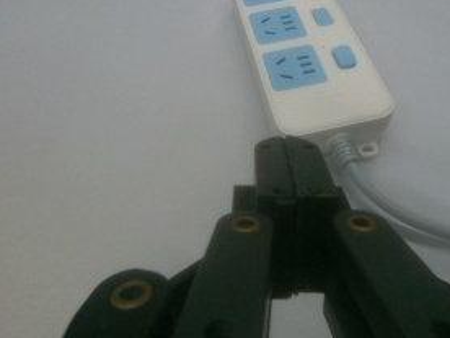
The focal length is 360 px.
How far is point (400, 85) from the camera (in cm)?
24.8
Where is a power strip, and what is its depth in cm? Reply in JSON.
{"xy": [325, 95], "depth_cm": 20.8}
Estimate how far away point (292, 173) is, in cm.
9.3
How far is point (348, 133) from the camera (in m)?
0.202
